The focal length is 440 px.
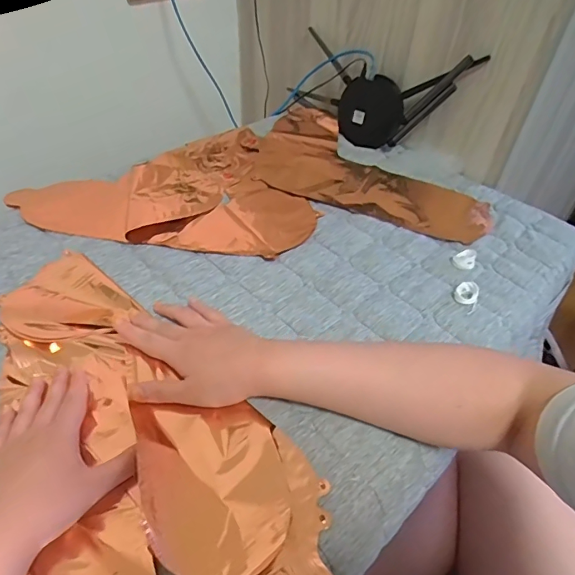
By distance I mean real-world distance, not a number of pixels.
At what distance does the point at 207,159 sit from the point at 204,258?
0.23 m

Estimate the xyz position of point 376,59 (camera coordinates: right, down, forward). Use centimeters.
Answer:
(14.6, -37.1, 72.3)

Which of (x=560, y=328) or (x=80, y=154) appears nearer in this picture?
(x=80, y=154)

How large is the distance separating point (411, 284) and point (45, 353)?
41.1 centimetres

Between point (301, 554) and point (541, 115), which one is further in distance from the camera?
point (541, 115)

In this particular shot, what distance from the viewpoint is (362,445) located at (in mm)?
403

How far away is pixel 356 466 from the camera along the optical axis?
0.39 meters

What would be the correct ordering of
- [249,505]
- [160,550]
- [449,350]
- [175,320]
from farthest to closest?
1. [175,320]
2. [449,350]
3. [249,505]
4. [160,550]

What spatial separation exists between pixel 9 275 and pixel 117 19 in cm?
54.1

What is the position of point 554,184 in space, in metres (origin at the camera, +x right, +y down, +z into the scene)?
(0.616, -0.238, 1.023)

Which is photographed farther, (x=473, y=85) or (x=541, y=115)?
(x=541, y=115)

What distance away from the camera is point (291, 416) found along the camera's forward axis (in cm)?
42.3

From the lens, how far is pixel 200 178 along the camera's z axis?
664mm

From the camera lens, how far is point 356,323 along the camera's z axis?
1.636 ft

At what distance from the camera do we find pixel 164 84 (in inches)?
34.24

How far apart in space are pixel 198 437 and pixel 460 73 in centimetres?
59.5

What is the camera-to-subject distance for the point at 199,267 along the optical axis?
548 millimetres

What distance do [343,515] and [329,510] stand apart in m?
0.01

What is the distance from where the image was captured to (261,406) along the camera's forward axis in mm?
430

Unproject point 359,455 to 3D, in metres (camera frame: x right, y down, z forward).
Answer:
(0.064, 0.150, 0.396)

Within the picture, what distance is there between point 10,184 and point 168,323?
2.025ft

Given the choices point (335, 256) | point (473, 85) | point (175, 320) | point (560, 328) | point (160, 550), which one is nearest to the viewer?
point (160, 550)

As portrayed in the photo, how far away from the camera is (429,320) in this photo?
0.51 meters
